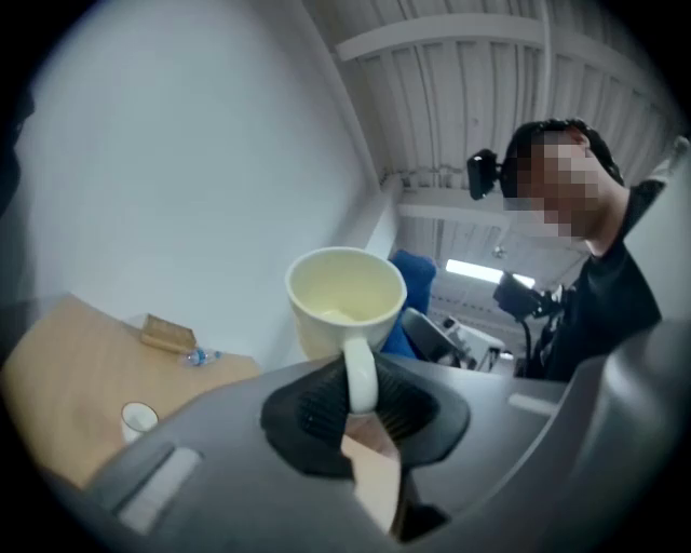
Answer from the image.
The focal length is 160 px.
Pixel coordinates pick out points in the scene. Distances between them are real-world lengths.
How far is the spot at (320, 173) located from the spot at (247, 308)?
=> They're about 99.9 cm apart.
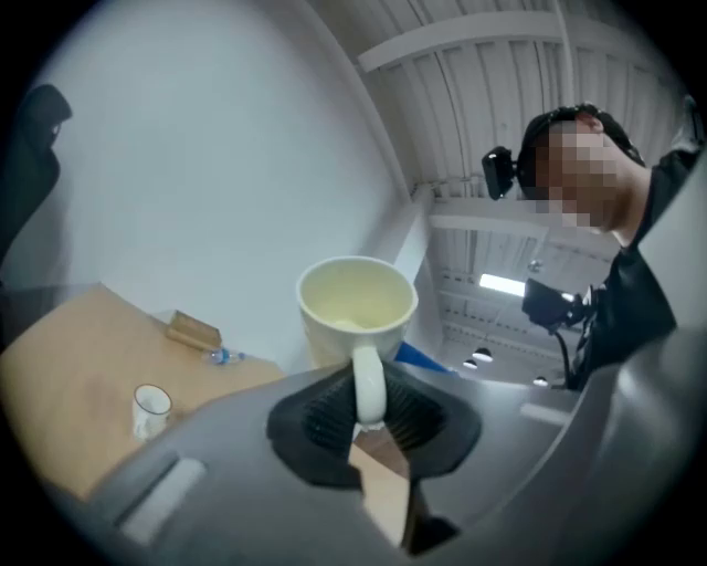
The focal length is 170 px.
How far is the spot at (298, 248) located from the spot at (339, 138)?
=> They're about 81.5 cm apart.
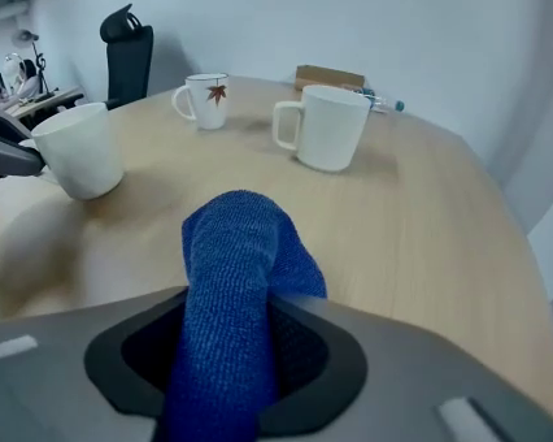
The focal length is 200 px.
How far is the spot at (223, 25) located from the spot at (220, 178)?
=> They're about 86.9 cm apart.
